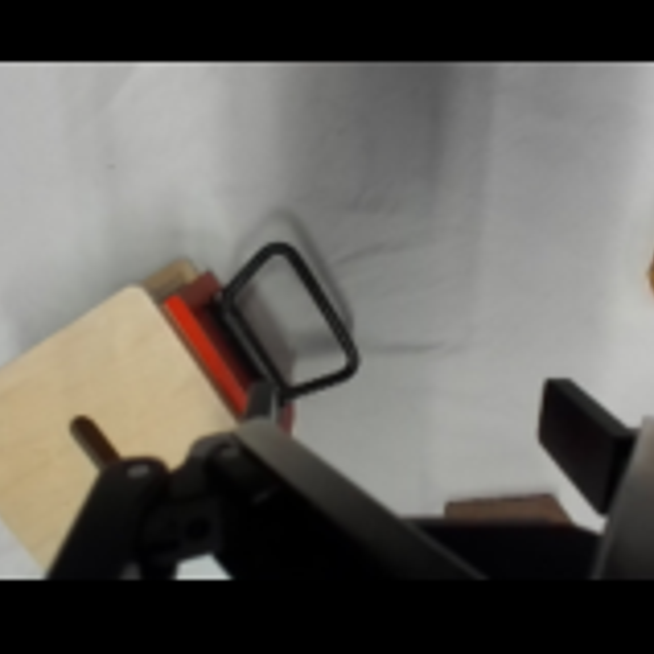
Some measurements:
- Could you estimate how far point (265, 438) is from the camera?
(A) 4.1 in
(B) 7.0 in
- (A)
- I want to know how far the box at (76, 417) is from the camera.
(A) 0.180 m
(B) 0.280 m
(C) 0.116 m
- (B)
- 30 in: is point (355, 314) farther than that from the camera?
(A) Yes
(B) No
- (B)
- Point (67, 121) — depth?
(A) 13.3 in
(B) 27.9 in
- (A)
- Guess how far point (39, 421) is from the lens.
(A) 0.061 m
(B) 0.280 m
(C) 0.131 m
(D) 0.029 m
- (B)
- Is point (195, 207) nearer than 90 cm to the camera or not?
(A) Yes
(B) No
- (A)
